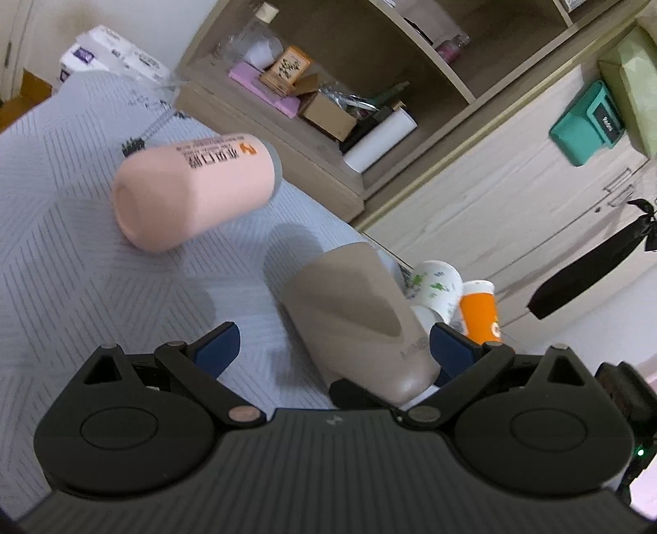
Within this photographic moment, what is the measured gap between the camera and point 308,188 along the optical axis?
61.1 cm

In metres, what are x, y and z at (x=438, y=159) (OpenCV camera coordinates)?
(0.204, -0.180, 0.546)

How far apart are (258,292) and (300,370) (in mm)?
63

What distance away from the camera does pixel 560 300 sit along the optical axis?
651 millimetres

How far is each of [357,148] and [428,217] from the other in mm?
217

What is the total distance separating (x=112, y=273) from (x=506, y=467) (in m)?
0.188

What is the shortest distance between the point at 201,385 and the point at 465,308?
0.367 m

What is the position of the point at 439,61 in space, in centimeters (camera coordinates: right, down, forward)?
(19.1, -34.2, 44.5)

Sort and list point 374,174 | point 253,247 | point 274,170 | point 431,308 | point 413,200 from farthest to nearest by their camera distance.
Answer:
point 374,174 → point 413,200 → point 431,308 → point 253,247 → point 274,170

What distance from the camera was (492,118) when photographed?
46.8 centimetres

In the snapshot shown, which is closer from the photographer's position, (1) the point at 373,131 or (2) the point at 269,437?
(2) the point at 269,437

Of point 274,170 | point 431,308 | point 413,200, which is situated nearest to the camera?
point 274,170

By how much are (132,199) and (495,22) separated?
87.3 cm

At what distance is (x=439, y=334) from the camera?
13.1 centimetres

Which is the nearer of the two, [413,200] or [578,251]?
[413,200]

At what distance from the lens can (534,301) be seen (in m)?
0.712

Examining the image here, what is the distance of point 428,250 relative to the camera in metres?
0.694

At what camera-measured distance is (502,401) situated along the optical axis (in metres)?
0.058

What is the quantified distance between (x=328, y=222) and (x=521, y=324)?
105.4 cm

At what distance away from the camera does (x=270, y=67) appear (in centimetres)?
61.6

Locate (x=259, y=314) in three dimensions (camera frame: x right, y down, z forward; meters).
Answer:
(-0.051, 0.042, 0.205)

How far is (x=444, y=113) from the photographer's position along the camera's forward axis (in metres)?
0.548

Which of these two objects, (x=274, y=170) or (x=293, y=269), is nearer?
(x=274, y=170)
